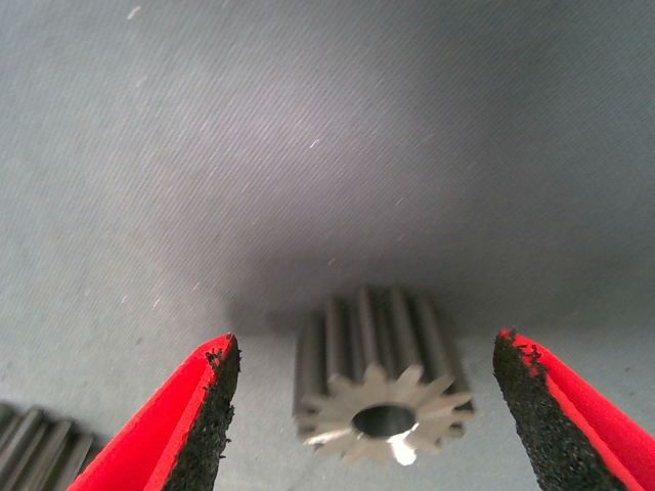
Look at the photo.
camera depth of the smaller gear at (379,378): 3.2 in.
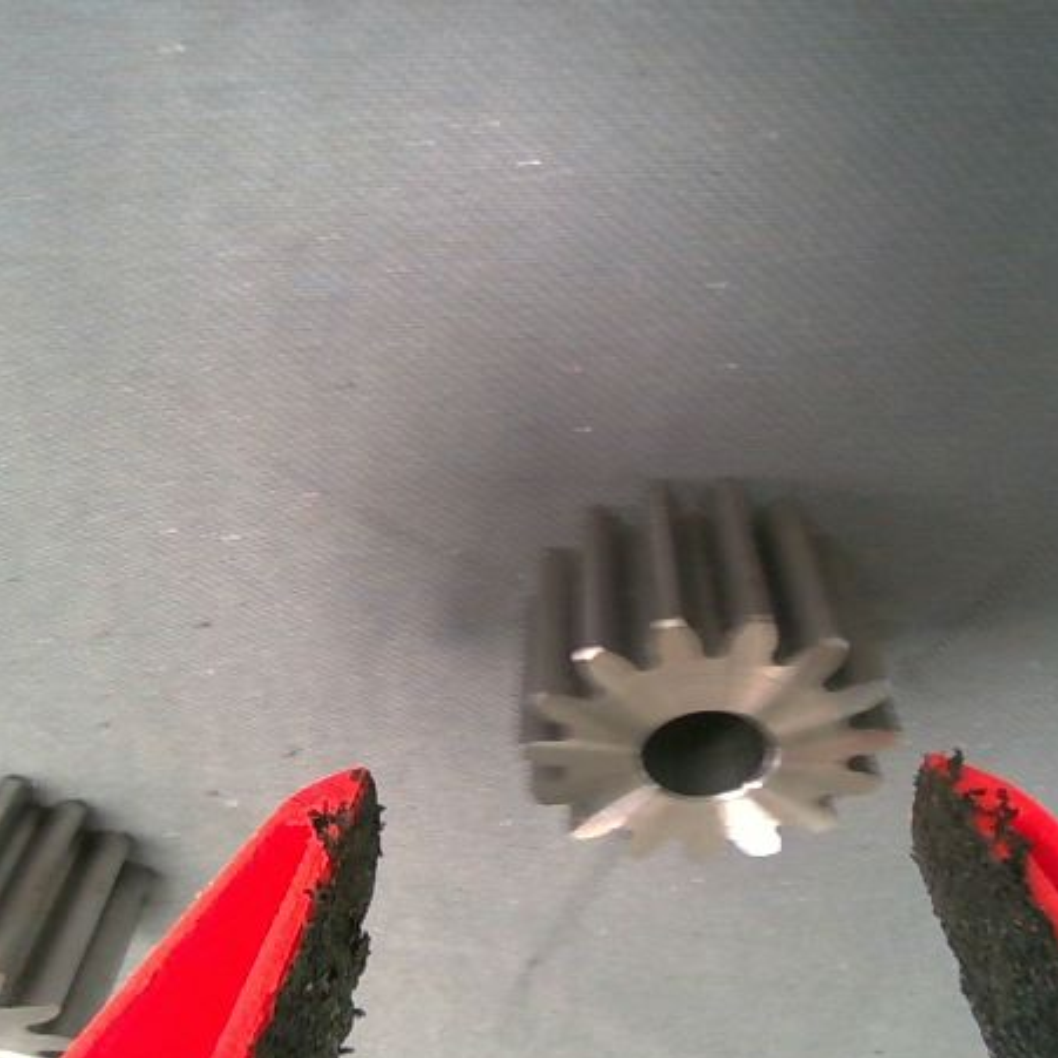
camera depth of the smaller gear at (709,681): 3.6 in.
